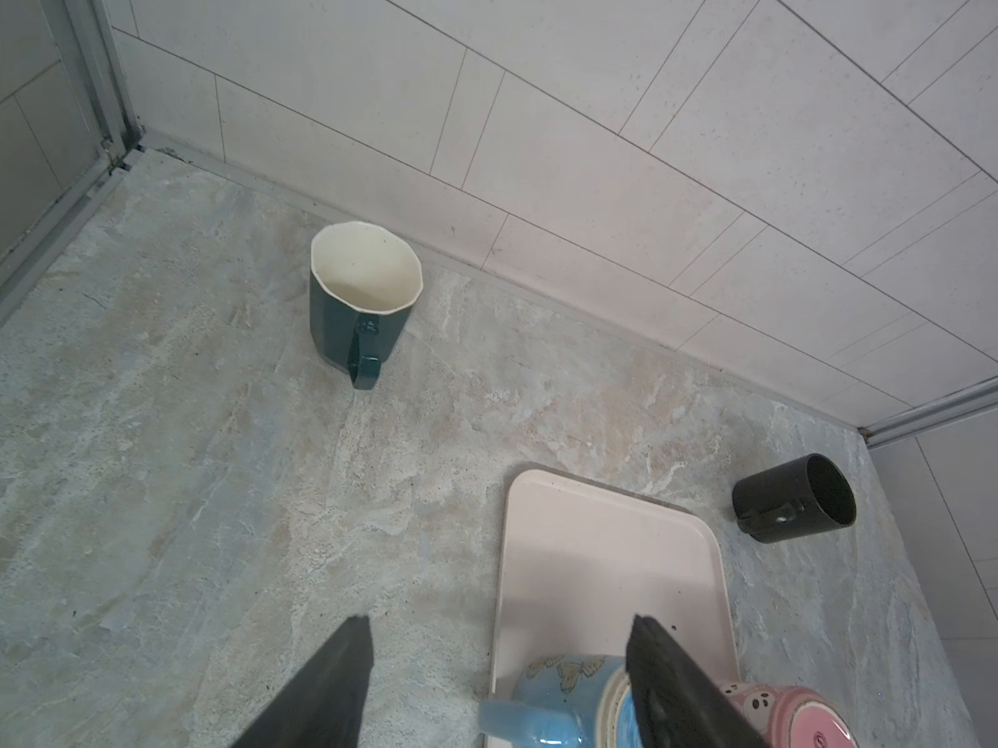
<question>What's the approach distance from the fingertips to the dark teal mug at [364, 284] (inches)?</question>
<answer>About 12.7 in.</answer>
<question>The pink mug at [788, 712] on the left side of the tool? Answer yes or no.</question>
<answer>no</answer>
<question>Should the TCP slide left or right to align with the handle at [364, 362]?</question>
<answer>Left.</answer>
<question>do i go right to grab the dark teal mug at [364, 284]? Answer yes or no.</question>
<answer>no</answer>
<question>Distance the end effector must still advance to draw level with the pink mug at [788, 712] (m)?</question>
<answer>Around 0.109 m forward.</answer>
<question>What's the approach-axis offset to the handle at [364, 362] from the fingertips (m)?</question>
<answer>0.224 m forward.</answer>
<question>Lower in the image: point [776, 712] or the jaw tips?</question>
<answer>Point [776, 712] is lower in the image.</answer>
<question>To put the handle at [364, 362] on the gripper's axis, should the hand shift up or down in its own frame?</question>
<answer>For pointing at the handle at [364, 362], the required vertical shift in gripper coordinates is down.</answer>
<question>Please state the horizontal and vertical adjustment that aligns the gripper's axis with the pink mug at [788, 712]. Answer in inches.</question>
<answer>It's 8.3 in right and 9.2 in down in the gripper's frame.</answer>
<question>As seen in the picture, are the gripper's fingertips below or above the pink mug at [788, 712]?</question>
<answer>The gripper's fingertips appear above the pink mug at [788, 712] in the picture.</answer>
